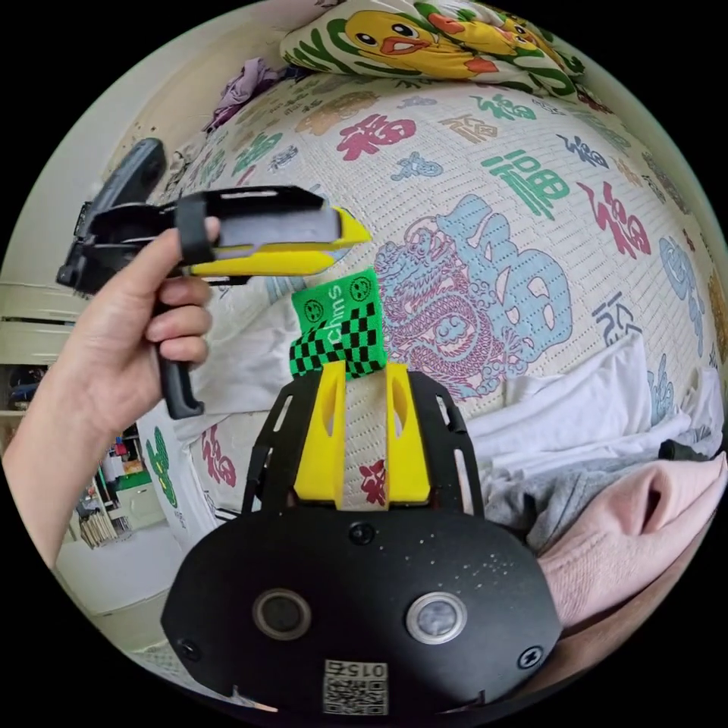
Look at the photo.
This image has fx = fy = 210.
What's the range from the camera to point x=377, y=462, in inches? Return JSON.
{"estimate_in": 7.2}
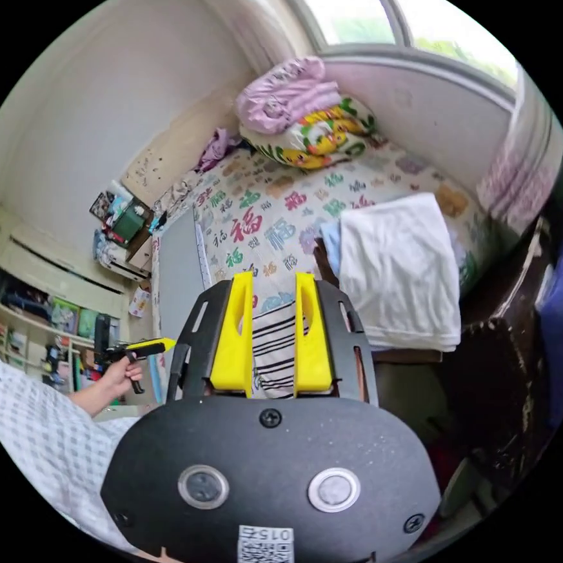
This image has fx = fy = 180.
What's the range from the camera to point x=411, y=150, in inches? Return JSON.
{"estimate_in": 27.3}
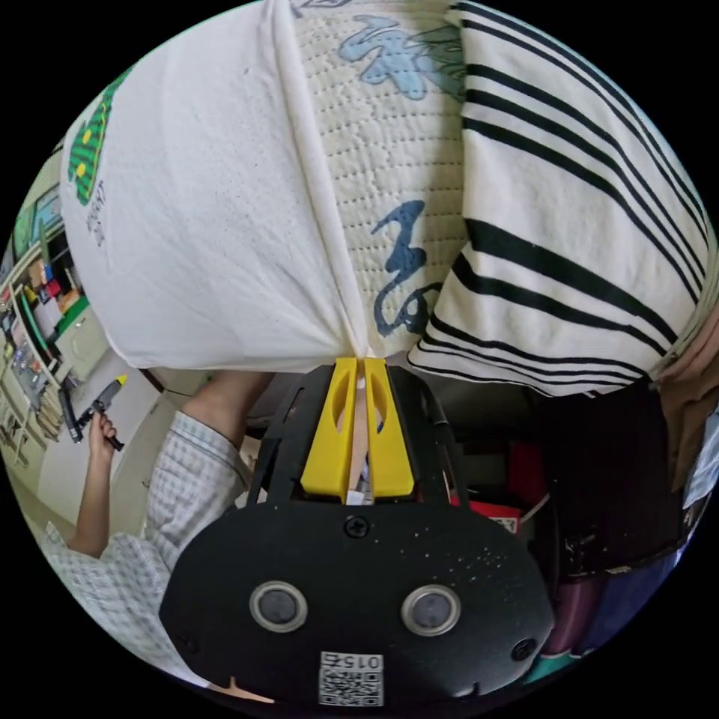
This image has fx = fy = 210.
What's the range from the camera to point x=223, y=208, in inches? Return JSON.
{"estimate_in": 3.0}
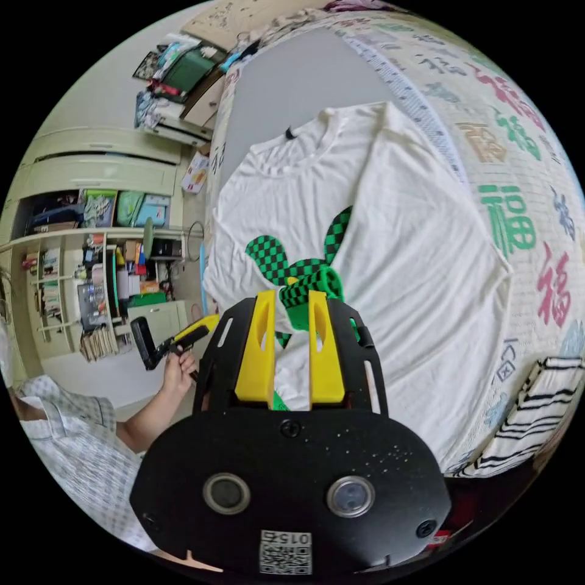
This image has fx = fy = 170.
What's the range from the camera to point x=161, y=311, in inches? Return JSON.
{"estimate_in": 54.8}
